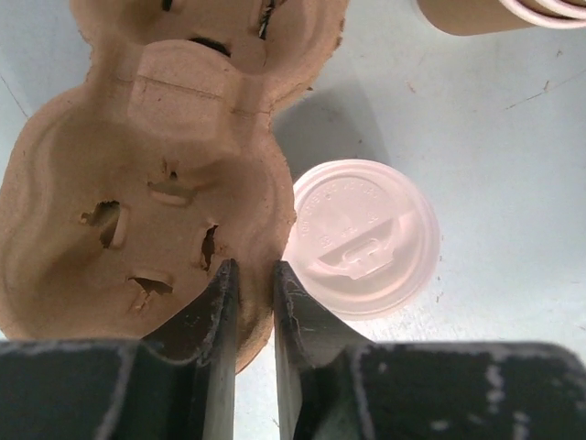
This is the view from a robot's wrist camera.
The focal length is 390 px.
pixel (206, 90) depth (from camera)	14.0 cm
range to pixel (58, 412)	2.9 cm
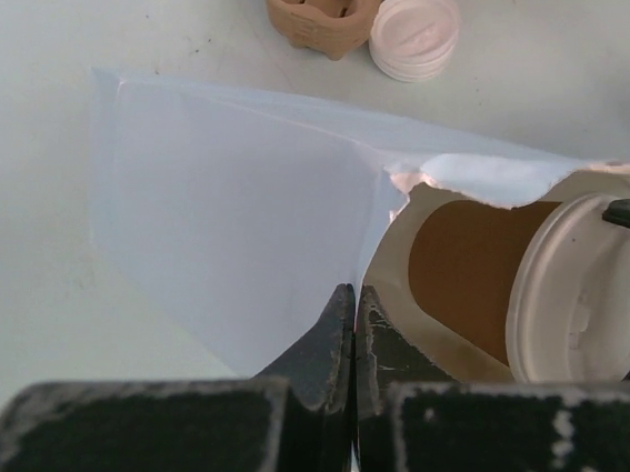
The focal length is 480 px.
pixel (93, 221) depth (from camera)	45.8 cm
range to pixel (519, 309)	17.0 cm
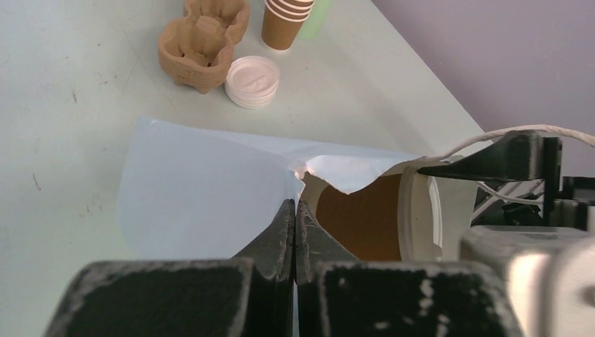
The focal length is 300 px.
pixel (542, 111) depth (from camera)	70.2 cm
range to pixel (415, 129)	66.4 cm
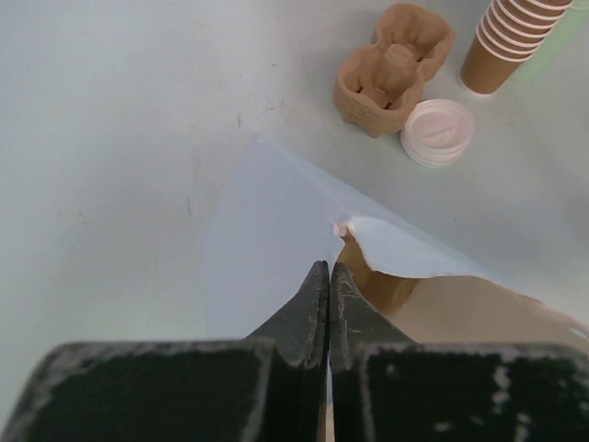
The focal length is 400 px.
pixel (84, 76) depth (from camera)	55.9 cm
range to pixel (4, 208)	47.4 cm
